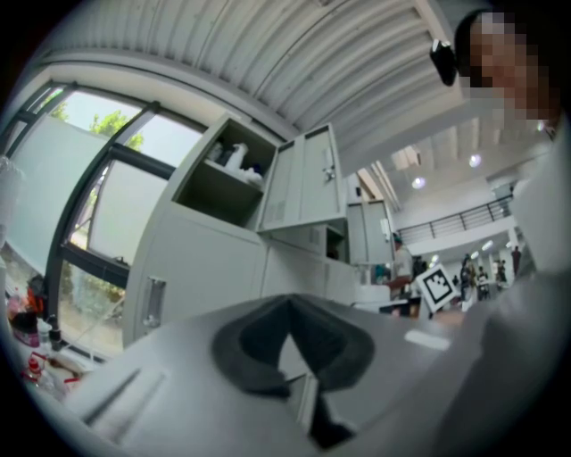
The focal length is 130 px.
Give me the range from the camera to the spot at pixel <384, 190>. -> 467.7 cm
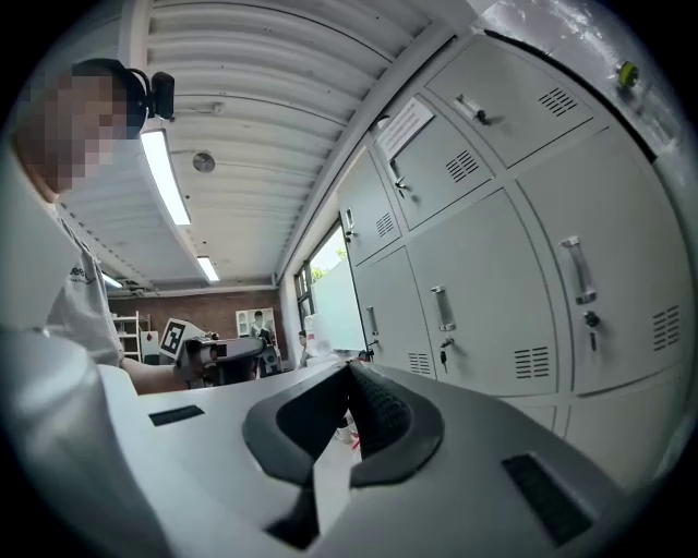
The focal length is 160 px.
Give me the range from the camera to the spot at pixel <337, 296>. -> 252.1 cm
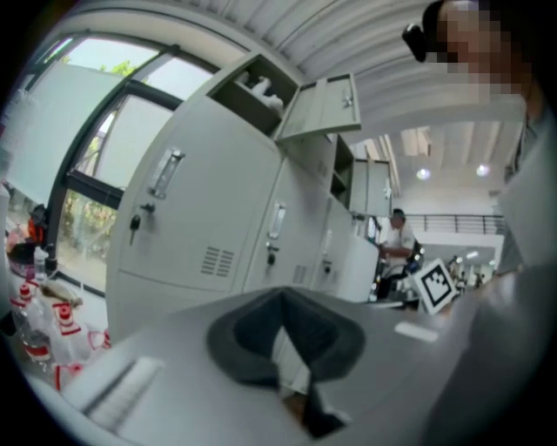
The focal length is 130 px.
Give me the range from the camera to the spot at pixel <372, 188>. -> 71.3 cm
